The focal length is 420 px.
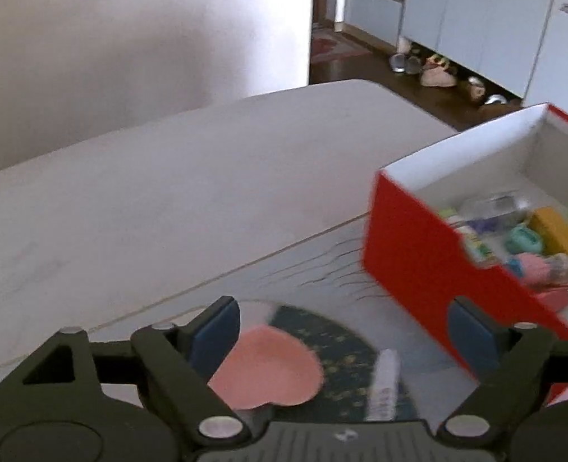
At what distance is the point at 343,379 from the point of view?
30.1cm

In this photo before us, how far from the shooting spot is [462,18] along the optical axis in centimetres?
196.7

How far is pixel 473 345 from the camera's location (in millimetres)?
116

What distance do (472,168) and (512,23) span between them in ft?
6.18

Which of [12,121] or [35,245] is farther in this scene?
[12,121]

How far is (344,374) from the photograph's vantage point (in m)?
0.30

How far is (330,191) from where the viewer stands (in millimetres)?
455

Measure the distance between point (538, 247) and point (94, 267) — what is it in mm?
433

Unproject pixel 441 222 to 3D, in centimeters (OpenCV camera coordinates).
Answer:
(10.4, -0.5, 26.5)

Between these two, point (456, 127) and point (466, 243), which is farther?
point (456, 127)

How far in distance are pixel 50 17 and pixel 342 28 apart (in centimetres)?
249.4

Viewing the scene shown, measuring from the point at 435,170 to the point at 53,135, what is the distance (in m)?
1.13

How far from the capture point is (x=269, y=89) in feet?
4.52

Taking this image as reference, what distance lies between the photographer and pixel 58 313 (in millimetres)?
340

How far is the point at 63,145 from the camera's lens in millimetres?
1128

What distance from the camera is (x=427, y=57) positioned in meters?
2.40

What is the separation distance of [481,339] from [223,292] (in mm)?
273

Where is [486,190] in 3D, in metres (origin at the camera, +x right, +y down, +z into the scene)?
(0.231, -0.045, 0.443)

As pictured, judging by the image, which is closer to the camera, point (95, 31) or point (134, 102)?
point (95, 31)

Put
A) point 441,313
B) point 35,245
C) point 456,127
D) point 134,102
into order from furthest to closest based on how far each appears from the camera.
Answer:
1. point 456,127
2. point 134,102
3. point 35,245
4. point 441,313

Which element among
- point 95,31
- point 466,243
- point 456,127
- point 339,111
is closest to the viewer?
point 466,243

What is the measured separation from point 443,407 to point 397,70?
2512 millimetres

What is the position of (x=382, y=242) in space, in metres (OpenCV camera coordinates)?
(0.079, 0.010, 0.333)
